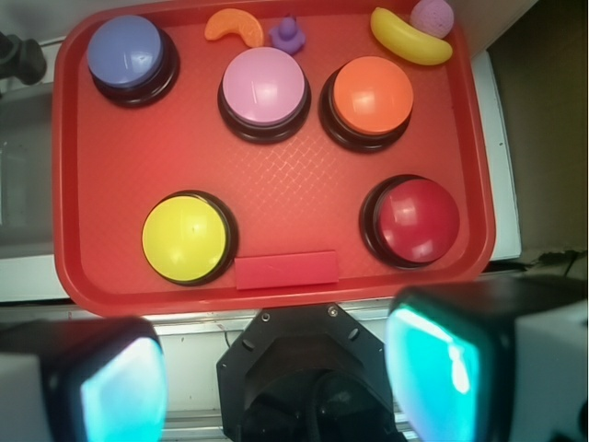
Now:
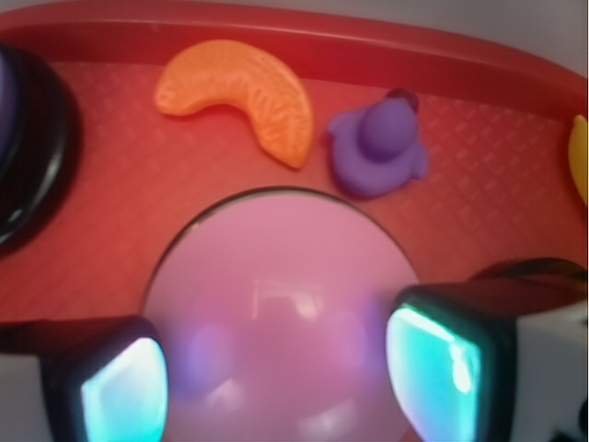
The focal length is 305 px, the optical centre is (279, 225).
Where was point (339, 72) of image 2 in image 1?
[271, 13]
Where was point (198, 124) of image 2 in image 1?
[221, 42]
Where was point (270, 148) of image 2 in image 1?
[250, 45]
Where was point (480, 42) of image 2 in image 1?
out of view
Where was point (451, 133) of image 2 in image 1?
[318, 28]
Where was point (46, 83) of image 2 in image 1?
[163, 34]
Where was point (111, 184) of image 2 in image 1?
[194, 69]
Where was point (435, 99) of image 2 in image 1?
[311, 16]
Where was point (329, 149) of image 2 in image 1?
[271, 42]
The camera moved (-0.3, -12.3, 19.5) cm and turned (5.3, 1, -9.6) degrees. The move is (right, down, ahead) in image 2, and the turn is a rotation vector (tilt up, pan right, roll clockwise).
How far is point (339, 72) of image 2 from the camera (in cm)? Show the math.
Same point in image 1: (271, 13)
Lens distortion: too large to triangulate
Estimated depth ~ 11.4 cm
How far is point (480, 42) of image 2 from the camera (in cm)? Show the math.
Same point in image 1: out of view, so can't triangulate
Estimated depth ~ 10.6 cm
